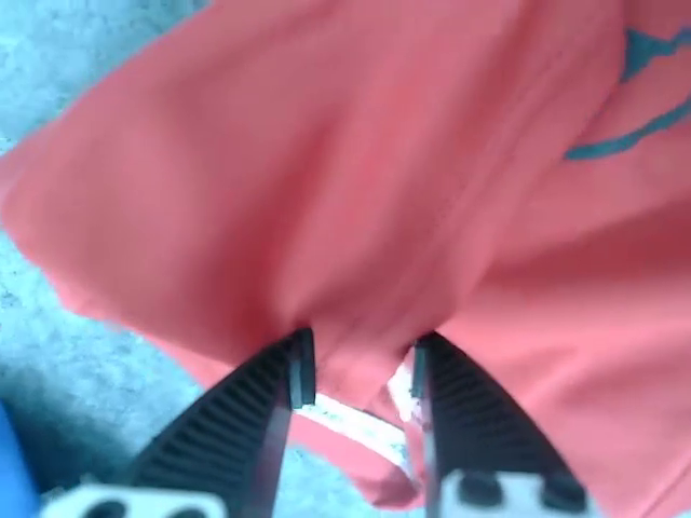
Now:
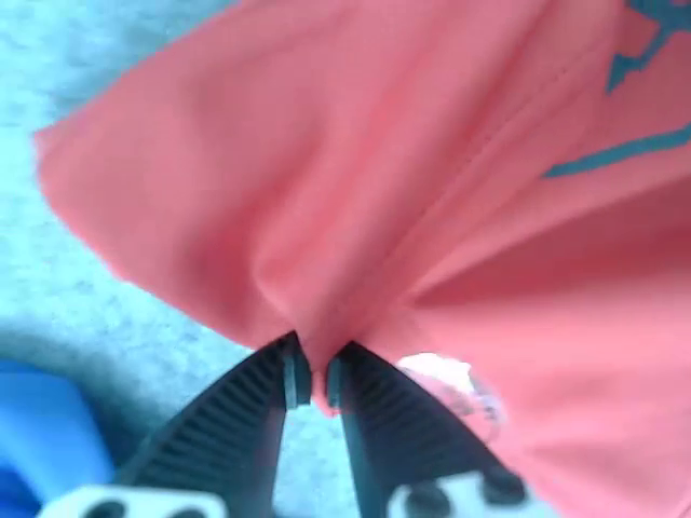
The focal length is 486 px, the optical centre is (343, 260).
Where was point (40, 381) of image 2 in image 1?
out of view
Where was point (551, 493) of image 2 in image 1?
hidden
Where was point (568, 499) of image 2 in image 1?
hidden
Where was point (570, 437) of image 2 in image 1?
hidden
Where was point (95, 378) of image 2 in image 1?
[26, 394]
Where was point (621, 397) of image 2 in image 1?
[563, 397]
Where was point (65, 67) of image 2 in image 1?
out of view
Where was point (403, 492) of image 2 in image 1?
on the gripper
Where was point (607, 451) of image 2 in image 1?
hidden
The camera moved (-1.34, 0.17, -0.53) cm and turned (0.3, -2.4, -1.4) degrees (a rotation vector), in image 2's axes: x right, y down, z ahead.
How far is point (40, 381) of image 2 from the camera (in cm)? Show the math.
Same point in image 1: out of view, so can't triangulate
Depth ≈ 16.2 cm
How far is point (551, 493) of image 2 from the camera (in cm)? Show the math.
Same point in image 1: hidden, so can't triangulate
Depth ≈ 16.0 cm
